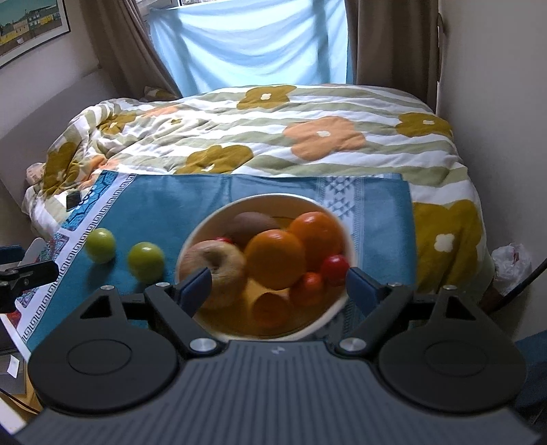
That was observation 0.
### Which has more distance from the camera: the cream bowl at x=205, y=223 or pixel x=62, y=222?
Pixel x=62, y=222.

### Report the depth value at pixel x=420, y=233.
20.3 inches.

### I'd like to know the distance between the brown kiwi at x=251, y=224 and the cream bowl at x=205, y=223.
2.6 inches.

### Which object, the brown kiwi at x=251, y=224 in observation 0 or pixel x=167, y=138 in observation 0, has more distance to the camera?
Pixel x=167, y=138 in observation 0.

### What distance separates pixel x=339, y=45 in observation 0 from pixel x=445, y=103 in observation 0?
28.0 inches.

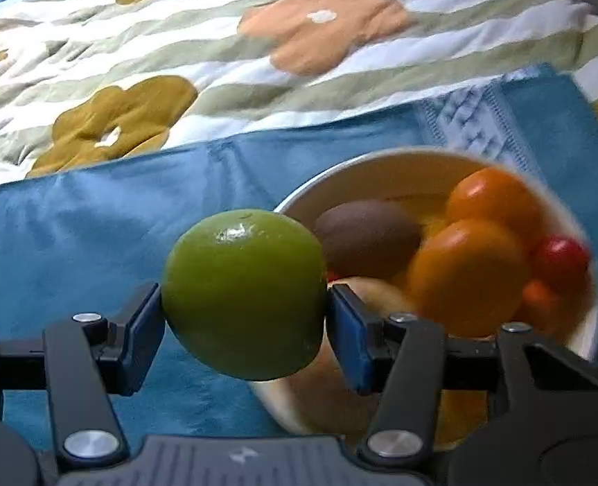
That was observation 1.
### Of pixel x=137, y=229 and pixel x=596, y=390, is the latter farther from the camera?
No.

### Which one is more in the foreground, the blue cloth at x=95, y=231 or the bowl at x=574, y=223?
The bowl.

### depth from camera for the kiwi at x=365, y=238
11.5 inches.

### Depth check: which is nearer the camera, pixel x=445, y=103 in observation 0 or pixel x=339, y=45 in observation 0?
Pixel x=445, y=103 in observation 0.

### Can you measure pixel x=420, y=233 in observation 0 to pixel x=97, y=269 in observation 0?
25.5 inches.

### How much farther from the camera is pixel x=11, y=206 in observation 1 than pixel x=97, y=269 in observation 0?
3.2 inches.

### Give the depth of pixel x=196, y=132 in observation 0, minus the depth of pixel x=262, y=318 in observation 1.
36.3 inches.

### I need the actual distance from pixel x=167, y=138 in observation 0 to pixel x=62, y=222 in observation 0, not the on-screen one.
23.5 inches.

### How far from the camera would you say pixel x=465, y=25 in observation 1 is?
29.9 inches.

